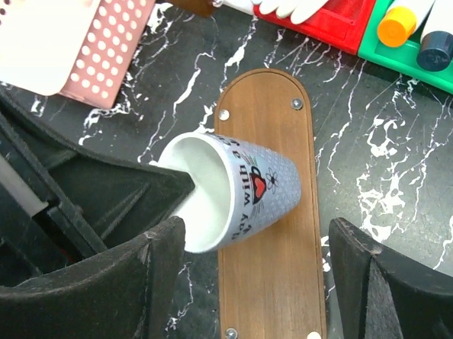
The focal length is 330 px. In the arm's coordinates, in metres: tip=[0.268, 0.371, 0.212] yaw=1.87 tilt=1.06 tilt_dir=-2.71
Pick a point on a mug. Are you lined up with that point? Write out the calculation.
Mug: at (242, 198)
Going straight down, the gripper lands at: (302, 235)
Error right in the image ~ -0.012 m
Error up in the image ~ 0.015 m
Image right, in the arm's axes = (cos(yaw), sin(yaw)) = (cos(1.87), sin(1.87)) = (-0.295, 0.956)
Image up, in the arm's axes = (-sin(yaw), cos(yaw)) = (-0.956, -0.295)
Move = error right * image right + error up * image up = -0.012 * (-0.295, 0.956) + 0.015 * (-0.956, -0.295) = (-0.011, -0.016) m
Target = tip + move = (0.268, 0.371) + (-0.011, -0.016) = (0.257, 0.355) m
Distance to move = sqrt((-0.011)**2 + (-0.016)**2) = 0.019 m
Lined up (within 0.02 m)? 0.019 < 0.02, so yes
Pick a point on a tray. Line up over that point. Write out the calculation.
Tray: at (271, 283)
Going straight down, the gripper lands at: (302, 235)
Error right in the image ~ -0.031 m
Error up in the image ~ -0.045 m
Image right, in the arm's axes = (cos(yaw), sin(yaw)) = (cos(1.87), sin(1.87)) = (-0.295, 0.956)
Image up, in the arm's axes = (-sin(yaw), cos(yaw)) = (-0.956, -0.295)
Move = error right * image right + error up * image up = -0.031 * (-0.295, 0.956) + (-0.045) * (-0.956, -0.295) = (0.052, -0.016) m
Target = tip + move = (0.268, 0.371) + (0.052, -0.016) = (0.320, 0.355) m
Distance to move = sqrt(0.052**2 + (-0.016)**2) = 0.054 m
Lined up before the move (within 0.02 m)? 0.054 >= 0.02, so no
